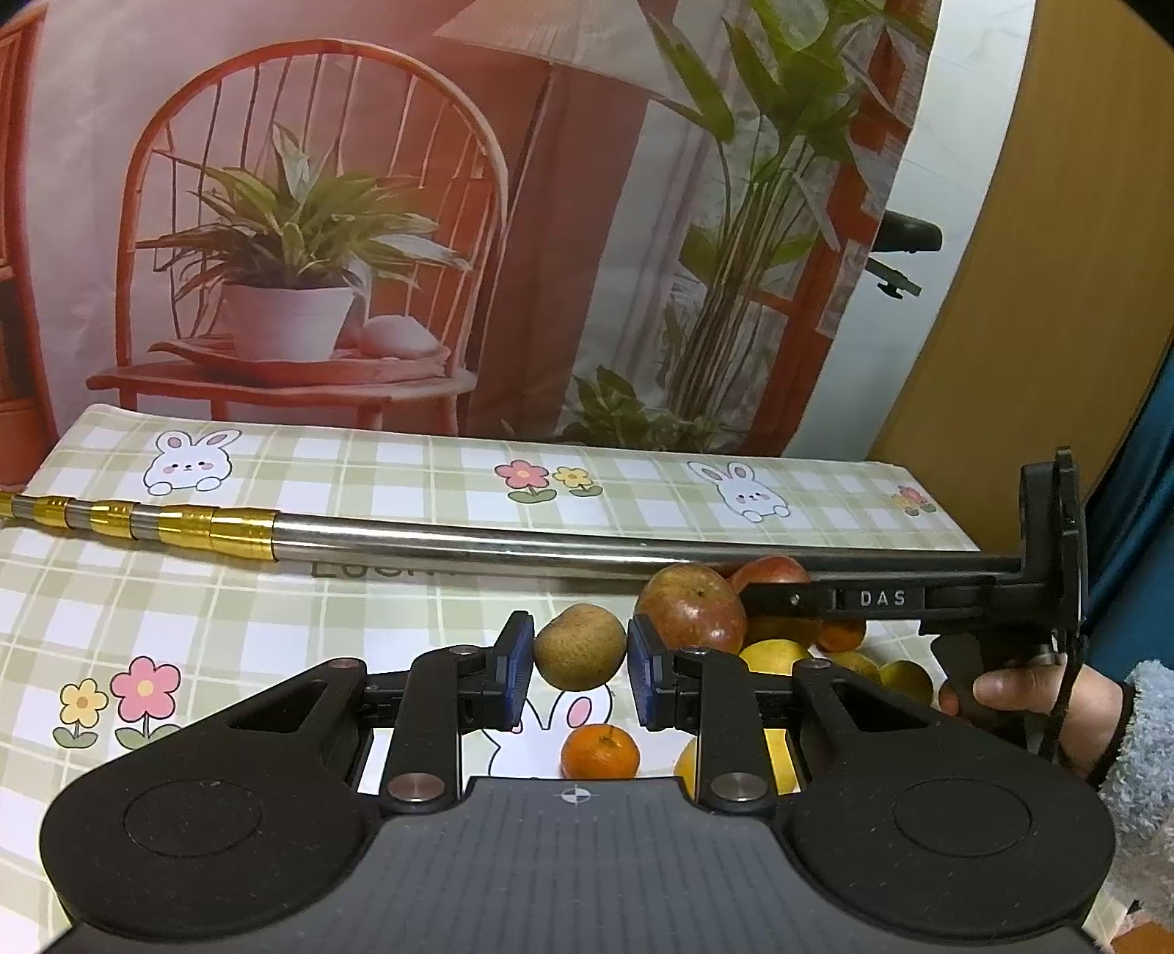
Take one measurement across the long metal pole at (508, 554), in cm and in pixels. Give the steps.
Real size ≈ 2.7 cm
Edges: (507, 575), (510, 529)
Size in the image = √((510 − 507)² + (575 − 529)²) = 46 px
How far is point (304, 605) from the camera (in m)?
0.27
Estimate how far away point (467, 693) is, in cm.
9.8
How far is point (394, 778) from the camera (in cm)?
6.2
